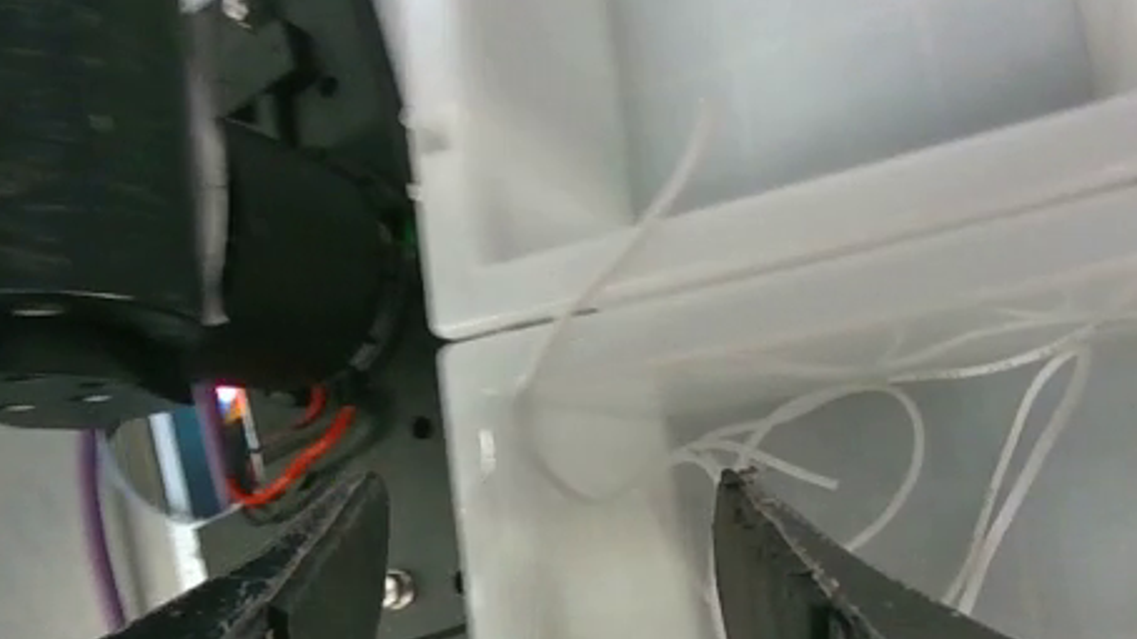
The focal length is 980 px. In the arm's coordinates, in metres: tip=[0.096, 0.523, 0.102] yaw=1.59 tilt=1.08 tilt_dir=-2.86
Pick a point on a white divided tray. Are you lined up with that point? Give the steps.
White divided tray: pixel (942, 1)
Where the gripper would land if lowered vertically: (626, 501)
Offset right in the picture ≈ 0.058 m
Offset up in the picture ≈ 0.102 m
Picture right, in the arm's axes = (cos(yaw), sin(yaw)) = (cos(1.59), sin(1.59)) = (-0.019, 1.000)
Picture up, in the arm's axes = (-sin(yaw), cos(yaw)) = (-1.000, -0.019)
Move = offset right × picture right + offset up × picture up = 0.058 × (-0.019, 1.000) + 0.102 × (-1.000, -0.019) = (-0.103, 0.056) m
Target = tip + move = (0.096, 0.523) + (-0.103, 0.056) = (-0.007, 0.579) m
Length of the move = √((-0.103)² + 0.056²) = 0.117 m
Lined up (within 0.02 m)? 0.117 ≥ 0.02, so no
